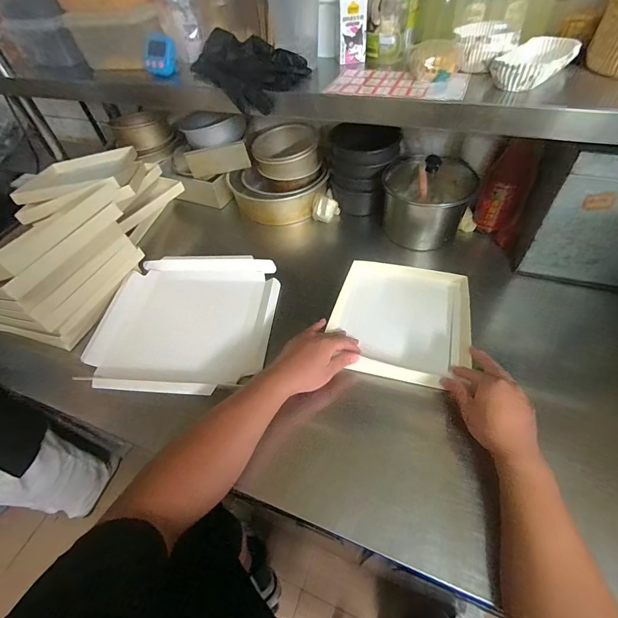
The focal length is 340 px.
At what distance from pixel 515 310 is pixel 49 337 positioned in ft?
3.06

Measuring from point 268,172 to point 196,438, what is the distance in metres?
0.67

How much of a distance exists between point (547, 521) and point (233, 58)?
82.8 centimetres

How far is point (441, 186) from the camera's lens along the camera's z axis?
2.531ft

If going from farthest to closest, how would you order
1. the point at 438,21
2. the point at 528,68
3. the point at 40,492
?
1. the point at 40,492
2. the point at 438,21
3. the point at 528,68

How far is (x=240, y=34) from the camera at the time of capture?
2.213ft

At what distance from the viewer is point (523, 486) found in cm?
38.5

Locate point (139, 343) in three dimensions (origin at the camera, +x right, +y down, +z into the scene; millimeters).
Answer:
(-318, 65, 632)

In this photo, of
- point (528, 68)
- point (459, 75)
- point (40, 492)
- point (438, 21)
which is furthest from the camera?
point (40, 492)

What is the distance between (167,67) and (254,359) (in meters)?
0.55

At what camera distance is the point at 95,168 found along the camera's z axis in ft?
2.98

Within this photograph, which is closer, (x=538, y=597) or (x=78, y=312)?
(x=538, y=597)

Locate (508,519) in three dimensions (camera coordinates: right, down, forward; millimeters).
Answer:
(231, 244, 390)

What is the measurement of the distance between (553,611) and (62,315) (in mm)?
763

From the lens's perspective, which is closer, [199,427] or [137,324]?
[199,427]

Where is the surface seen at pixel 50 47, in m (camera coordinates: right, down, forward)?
(-0.551, -0.557, 0.717)

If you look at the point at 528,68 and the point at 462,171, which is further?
the point at 462,171

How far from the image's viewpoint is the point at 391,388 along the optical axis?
554 millimetres

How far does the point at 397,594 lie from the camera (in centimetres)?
97.3

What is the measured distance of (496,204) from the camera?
70.6 centimetres

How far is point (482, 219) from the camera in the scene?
743 millimetres

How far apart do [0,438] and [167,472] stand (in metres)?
0.65

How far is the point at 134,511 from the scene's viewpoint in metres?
0.39
